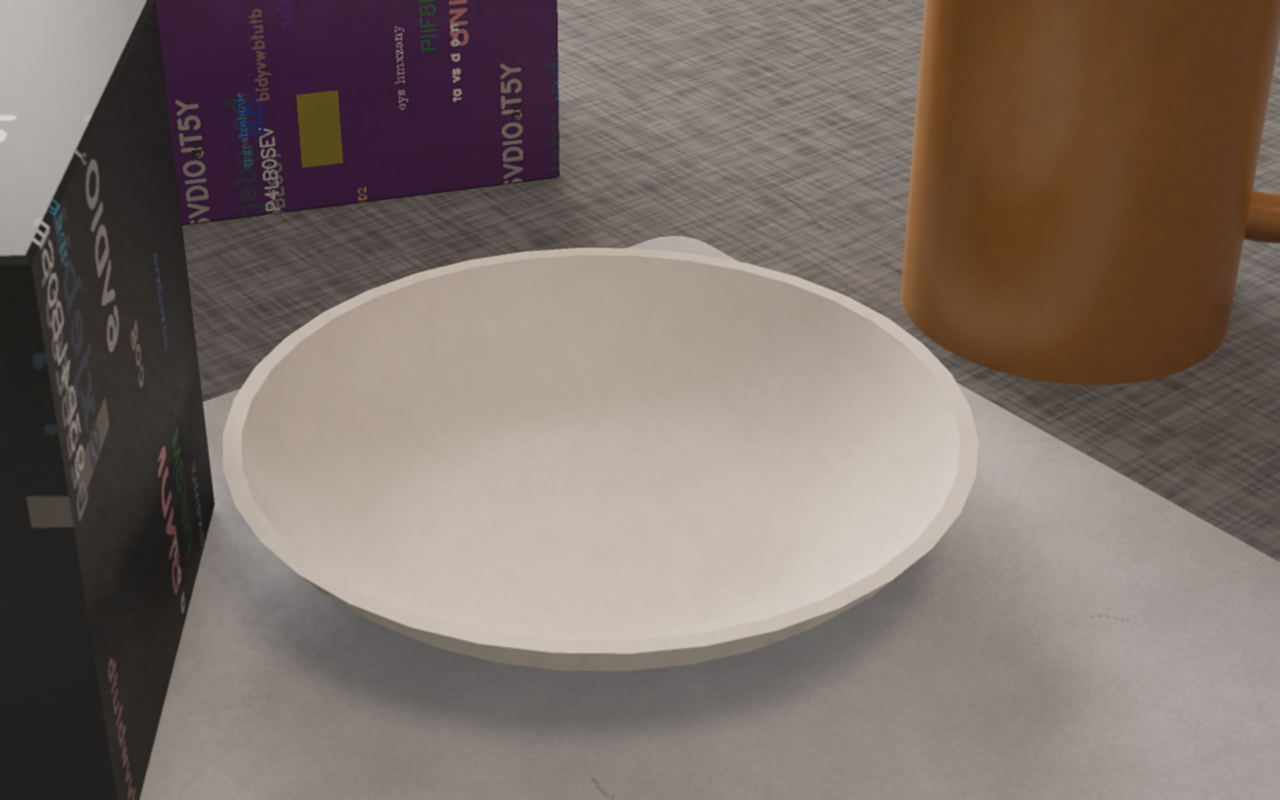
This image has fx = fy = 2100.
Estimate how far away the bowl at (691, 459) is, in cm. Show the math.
Actual size ≈ 12.1 cm
Edges: (223, 459), (976, 459)
Apparent size = 976 − 223 = 753 px
Depth = focal length × actual size ÷ apparent size = 2100 × 12.1 ÷ 753 = 33.7 cm
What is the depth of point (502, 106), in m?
0.468
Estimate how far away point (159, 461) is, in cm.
31.8
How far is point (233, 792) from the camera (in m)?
0.305
